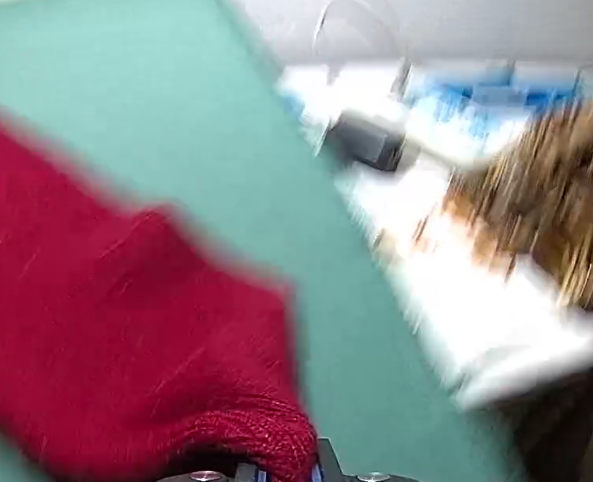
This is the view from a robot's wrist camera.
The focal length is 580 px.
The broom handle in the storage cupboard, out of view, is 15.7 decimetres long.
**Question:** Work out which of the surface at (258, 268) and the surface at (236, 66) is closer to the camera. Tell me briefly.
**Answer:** The nearer one is the surface at (258, 268).

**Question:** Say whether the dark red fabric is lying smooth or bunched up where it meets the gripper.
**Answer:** It is bunched up at the gripper.

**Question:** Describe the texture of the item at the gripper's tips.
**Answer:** Ribbed knit

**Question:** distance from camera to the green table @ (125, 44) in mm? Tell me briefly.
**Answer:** I'd say 411 millimetres.

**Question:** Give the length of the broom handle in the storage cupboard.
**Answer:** 15.7 decimetres

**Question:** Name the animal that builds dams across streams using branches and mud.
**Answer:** The beaver builds dams from branches and mud.

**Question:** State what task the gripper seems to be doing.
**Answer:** It seems to be gripping and moving a piece of knitted fabric.

